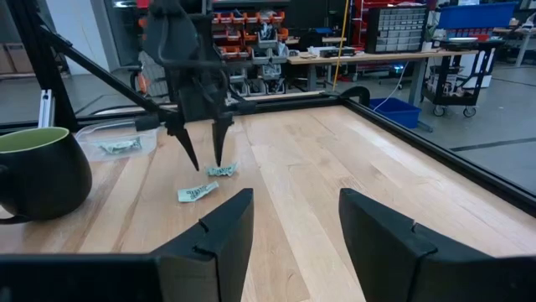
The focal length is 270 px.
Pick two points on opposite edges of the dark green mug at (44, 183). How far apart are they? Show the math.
Physical size ≈ 12.3 cm
Edges: (41, 129), (47, 219)
Size in pixels = √((47 - 41)² + (219 - 129)²) = 90 px
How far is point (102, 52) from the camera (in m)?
4.714
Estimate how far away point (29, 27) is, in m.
0.559
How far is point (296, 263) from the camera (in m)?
0.280
